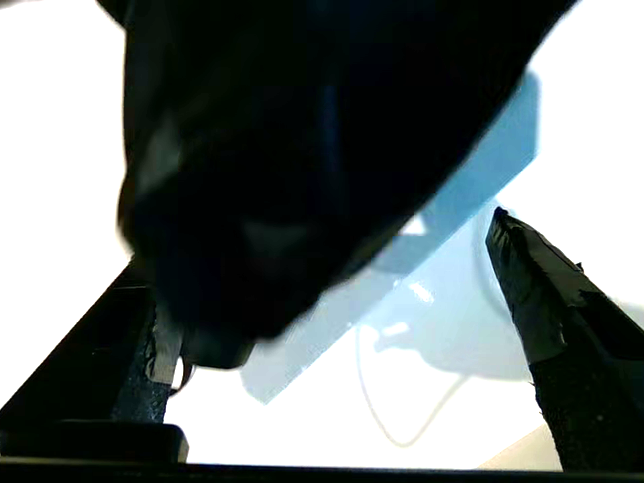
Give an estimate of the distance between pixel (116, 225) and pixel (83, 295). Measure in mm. 46 mm.
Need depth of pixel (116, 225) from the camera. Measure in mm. 207 mm.
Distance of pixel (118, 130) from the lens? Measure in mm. 193 mm.
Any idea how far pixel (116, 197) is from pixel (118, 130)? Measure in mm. 32 mm.
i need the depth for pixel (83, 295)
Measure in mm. 221 mm.
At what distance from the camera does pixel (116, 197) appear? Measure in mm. 203 mm.
